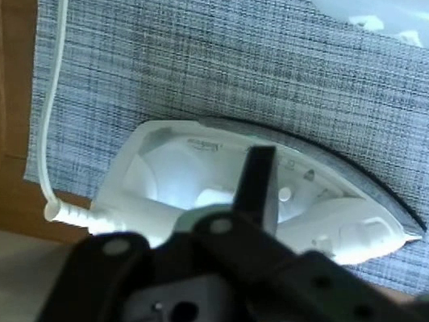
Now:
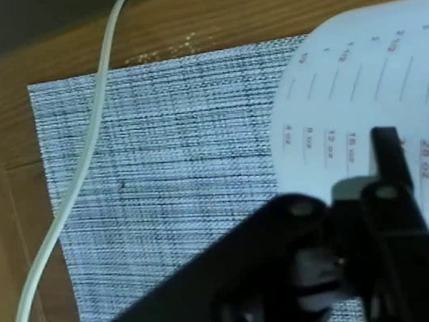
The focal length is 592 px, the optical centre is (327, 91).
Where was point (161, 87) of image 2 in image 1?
out of view
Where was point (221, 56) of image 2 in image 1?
out of view
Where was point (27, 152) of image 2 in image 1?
out of view
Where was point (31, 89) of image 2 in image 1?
out of view
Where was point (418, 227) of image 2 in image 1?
on the gripper
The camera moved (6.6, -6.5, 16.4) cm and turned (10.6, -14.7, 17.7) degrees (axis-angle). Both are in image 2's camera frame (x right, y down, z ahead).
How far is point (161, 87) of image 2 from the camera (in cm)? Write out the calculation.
Same point in image 1: out of view, so can't triangulate
Depth by eye ≈ 37.0 cm
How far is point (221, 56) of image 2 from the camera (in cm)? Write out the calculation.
Same point in image 1: out of view, so can't triangulate
Depth by eye ≈ 34.7 cm
